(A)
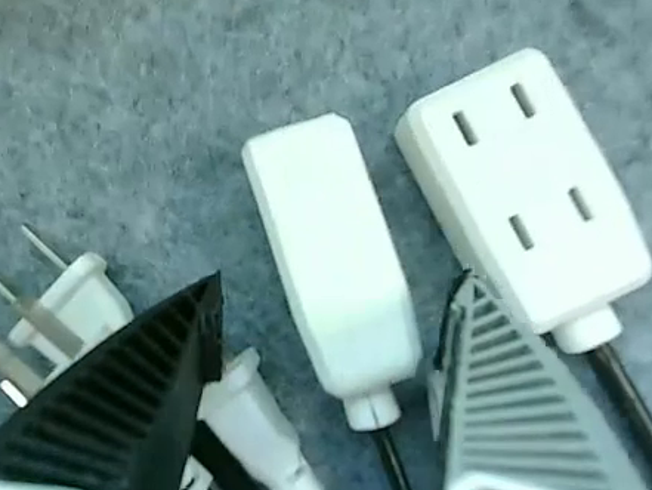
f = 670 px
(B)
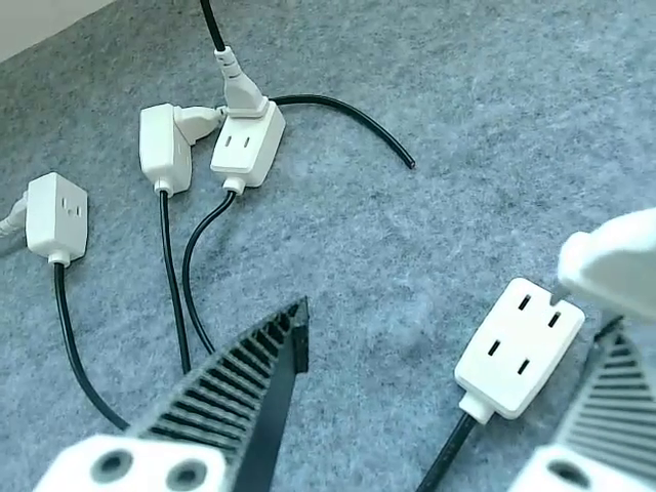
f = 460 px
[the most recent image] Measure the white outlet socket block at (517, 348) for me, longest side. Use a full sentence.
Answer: Taking its longest dimension, the white outlet socket block at (517, 348) measures about 49 millimetres.
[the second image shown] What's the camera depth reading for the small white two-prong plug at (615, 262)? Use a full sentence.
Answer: Relative to the camera, the small white two-prong plug at (615, 262) sits at a depth of 90 millimetres.
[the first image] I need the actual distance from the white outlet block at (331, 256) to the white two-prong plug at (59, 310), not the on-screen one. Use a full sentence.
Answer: The white outlet block at (331, 256) and the white two-prong plug at (59, 310) sit about 58 millimetres from each other.
